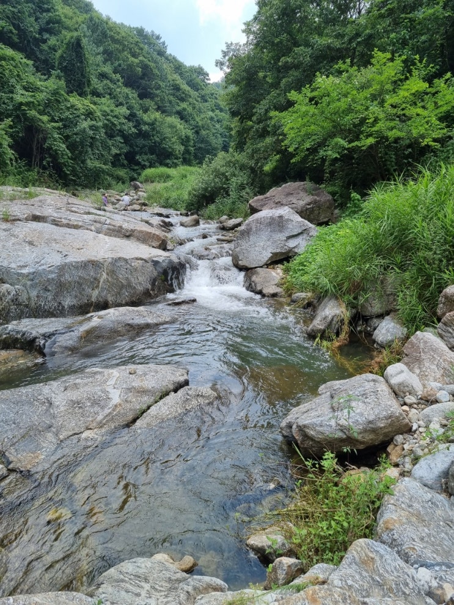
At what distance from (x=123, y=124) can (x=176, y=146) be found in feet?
23.4

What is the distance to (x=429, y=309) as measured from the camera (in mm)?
4867

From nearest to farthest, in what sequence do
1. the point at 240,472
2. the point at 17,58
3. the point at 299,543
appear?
the point at 299,543 → the point at 240,472 → the point at 17,58

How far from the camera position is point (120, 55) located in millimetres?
46156

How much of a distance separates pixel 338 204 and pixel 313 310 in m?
5.52

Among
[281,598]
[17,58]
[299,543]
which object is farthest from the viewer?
[17,58]

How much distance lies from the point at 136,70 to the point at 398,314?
5435 cm

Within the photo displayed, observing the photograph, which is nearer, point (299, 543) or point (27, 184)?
point (299, 543)

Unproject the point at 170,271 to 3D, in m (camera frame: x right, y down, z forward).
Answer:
(-1.42, -0.77, 8.52)

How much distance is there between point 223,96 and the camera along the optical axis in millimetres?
16906

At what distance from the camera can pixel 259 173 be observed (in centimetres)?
1545

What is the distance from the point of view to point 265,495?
290 cm

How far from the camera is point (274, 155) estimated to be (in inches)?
540

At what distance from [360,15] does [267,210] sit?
9.77 m

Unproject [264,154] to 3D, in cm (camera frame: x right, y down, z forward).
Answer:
(159, -632, 1433)

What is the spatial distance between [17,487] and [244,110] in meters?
17.7

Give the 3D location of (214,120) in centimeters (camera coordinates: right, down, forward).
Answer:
(-219, -3103, 5741)

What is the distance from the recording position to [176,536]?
8.38 feet

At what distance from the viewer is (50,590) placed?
7.04ft

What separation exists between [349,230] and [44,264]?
632 centimetres

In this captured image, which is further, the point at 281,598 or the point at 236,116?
the point at 236,116

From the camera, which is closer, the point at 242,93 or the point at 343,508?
the point at 343,508

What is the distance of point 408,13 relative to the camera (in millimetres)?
10719
